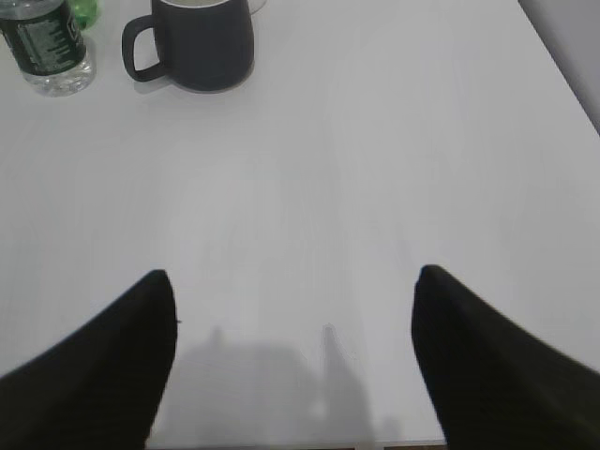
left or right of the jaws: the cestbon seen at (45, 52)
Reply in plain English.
Relative to my fingers, the cestbon seen at (45, 52) is on my left.

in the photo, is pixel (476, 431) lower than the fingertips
Yes.

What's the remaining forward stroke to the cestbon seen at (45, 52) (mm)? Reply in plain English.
Ignoring sideways offset, the cestbon seen at (45, 52) is ahead of the fingertips along the tool axis by 302 mm.

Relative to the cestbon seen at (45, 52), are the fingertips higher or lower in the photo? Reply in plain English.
In the photo, the fingertips appear lower than the cestbon seen at (45, 52).

